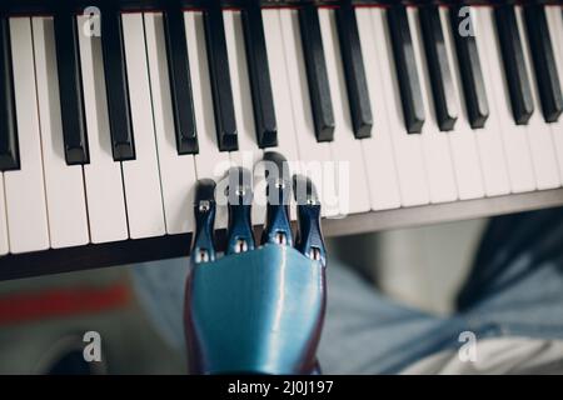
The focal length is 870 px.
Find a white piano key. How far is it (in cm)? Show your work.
Pixel: (54, 149)
Opposite edges: (39, 16), (71, 244)
Apparent size = sqrt((71 - 39)^2 + (244 - 16)^2) = 230 px
True size ≈ 14.2 cm
Distance from the camera = focal length * true size / apparent size = 870 * 14.2 / 230 = 53.7 cm
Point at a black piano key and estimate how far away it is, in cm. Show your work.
Pixel: (70, 86)
Opposite edges: (63, 3), (78, 163)
Apparent size = sqrt((78 - 63)^2 + (163 - 3)^2) = 161 px
True size ≈ 10.0 cm
Distance from the camera = focal length * true size / apparent size = 870 * 10.0 / 161 = 54.0 cm
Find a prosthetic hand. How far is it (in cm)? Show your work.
Pixel: (255, 280)
Opposite edges: (248, 373), (270, 153)
Apparent size = sqrt((270 - 248)^2 + (373 - 153)^2) = 221 px
True size ≈ 12.0 cm
Distance from the camera = focal length * true size / apparent size = 870 * 12.0 / 221 = 47.2 cm
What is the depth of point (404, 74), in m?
0.58
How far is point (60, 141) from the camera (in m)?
0.54
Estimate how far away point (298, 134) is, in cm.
56.2
